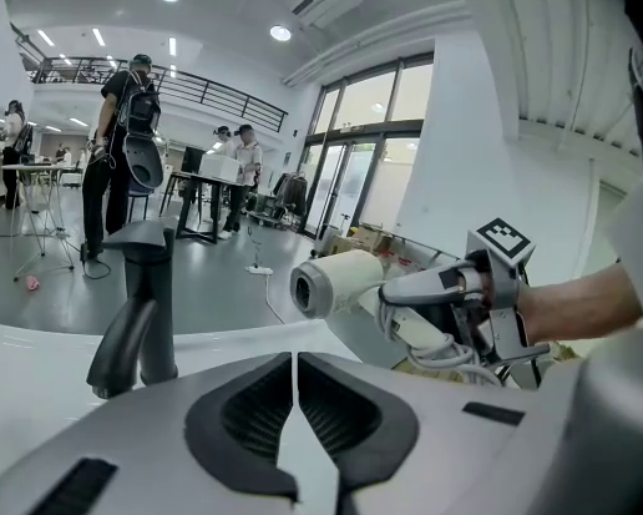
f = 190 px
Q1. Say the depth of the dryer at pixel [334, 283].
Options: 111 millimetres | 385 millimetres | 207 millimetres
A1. 207 millimetres

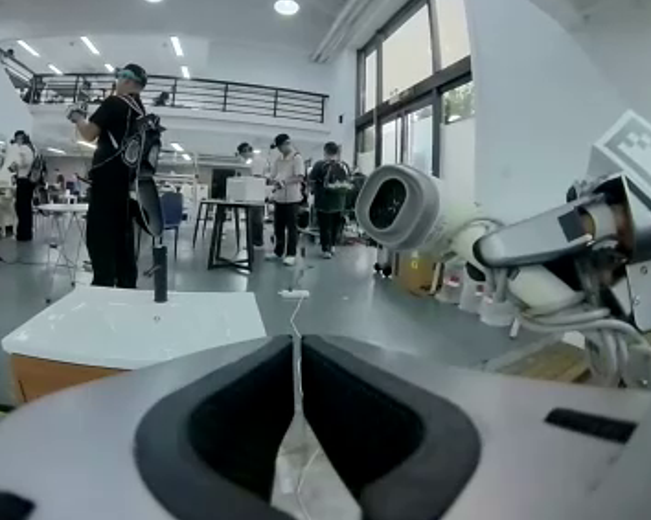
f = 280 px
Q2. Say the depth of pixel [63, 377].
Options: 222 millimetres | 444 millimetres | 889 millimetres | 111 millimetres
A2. 444 millimetres

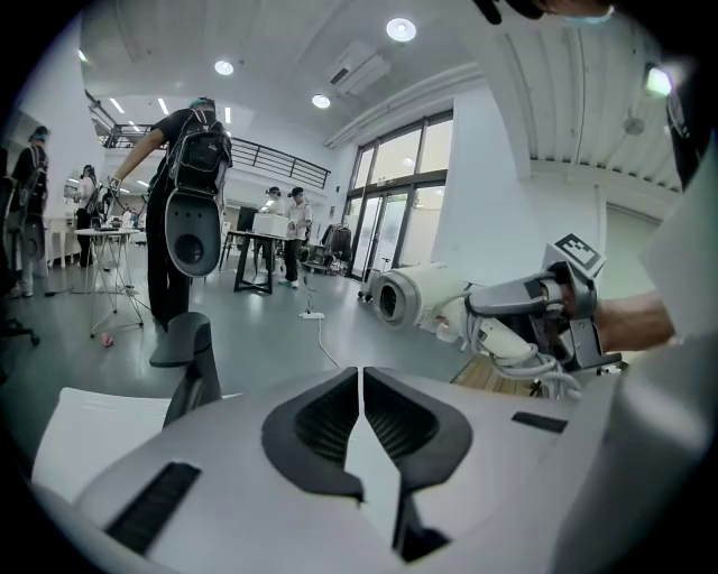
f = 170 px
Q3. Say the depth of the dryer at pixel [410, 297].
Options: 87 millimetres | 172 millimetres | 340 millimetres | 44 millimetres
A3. 172 millimetres

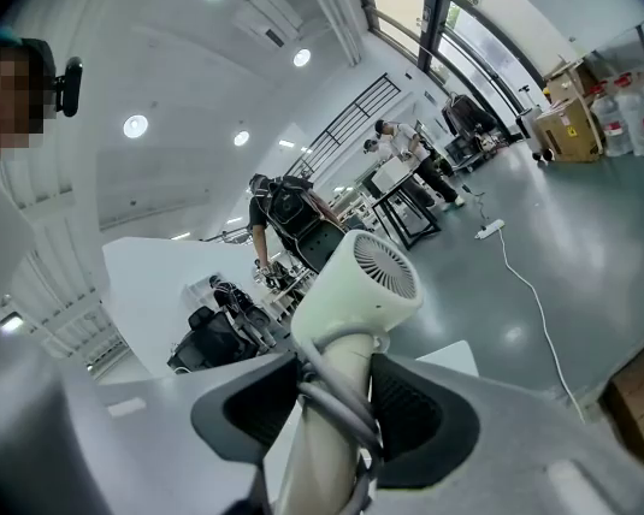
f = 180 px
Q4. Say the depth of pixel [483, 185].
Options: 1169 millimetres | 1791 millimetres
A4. 1791 millimetres

